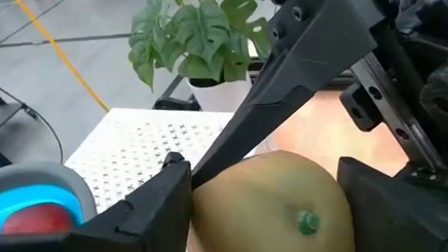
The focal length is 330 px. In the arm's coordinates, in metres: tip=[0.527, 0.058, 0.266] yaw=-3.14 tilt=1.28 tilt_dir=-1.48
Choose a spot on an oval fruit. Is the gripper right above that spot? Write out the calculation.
Oval fruit: pixel (270, 222)
Spot straight below the gripper: (267, 169)
Gap right in the image ~ 0.001 m
Gap up in the image ~ -0.027 m
Image right, in the arm's axes = (cos(yaw), sin(yaw)) = (cos(-3.14), sin(-3.14)) = (-1.000, -0.002)
Image up, in the arm's axes = (-sin(yaw), cos(yaw)) = (0.002, -1.000)
Move = gap right * image right + gap up * image up = 0.001 * (-1.000, -0.002) + (-0.027) * (0.002, -1.000) = (-0.001, 0.027) m
Target = tip + move = (0.527, 0.058) + (-0.001, 0.027) = (0.526, 0.085) m
Length of the move = sqrt((-0.001)**2 + 0.027**2) = 0.027 m
Lined up (within 0.02 m)? 0.027 >= 0.02, so no
